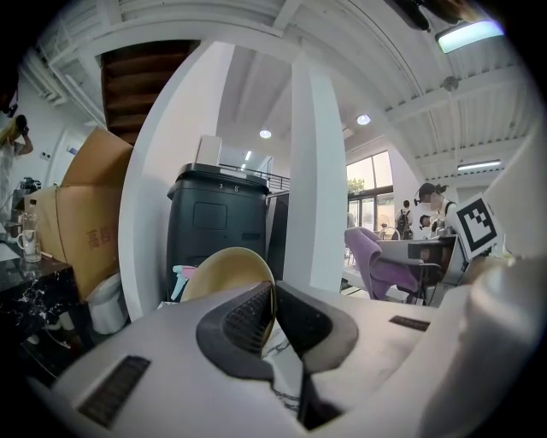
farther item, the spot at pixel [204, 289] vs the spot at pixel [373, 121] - the spot at pixel [373, 121]
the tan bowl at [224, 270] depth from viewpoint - 0.128 m
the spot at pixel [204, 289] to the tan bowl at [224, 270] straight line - 0.033 m
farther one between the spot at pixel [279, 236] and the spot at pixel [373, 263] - the spot at pixel [279, 236]
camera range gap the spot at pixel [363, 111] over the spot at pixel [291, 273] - 2.511 m
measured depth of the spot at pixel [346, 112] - 3.325 m
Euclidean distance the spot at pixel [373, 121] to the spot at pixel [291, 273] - 6.036 m
